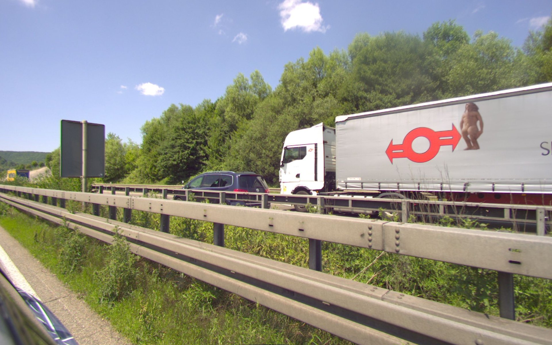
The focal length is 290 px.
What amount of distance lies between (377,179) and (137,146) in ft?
222

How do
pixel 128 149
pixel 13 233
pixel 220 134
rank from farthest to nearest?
pixel 128 149
pixel 220 134
pixel 13 233

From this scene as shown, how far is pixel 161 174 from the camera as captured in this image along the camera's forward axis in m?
44.0

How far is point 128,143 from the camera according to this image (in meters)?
67.8

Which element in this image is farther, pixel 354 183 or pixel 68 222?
pixel 354 183

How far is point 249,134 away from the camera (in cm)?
3184

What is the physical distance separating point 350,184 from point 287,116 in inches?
744

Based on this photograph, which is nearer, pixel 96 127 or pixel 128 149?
pixel 96 127

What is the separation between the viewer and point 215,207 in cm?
622

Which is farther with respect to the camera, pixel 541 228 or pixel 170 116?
pixel 170 116

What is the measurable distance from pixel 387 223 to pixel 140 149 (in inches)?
2203

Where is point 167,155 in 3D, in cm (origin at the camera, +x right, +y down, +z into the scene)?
(-1552, -239, 4263)

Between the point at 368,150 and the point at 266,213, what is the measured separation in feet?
21.0

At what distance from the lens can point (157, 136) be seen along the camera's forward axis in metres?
57.2

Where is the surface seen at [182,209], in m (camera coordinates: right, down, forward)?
(-2.25, 0.93, 7.28)

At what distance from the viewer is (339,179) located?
1155 cm

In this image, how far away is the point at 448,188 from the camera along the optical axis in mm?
3326

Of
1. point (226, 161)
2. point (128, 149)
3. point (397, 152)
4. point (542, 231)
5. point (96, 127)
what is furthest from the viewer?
point (128, 149)

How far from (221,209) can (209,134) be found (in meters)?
37.2

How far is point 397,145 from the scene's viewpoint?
10.1m

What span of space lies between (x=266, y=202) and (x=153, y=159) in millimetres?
48157

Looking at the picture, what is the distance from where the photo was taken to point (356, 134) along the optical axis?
11.2 m

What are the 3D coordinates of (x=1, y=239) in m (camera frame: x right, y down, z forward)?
(-6.73, 1.64, 7.13)
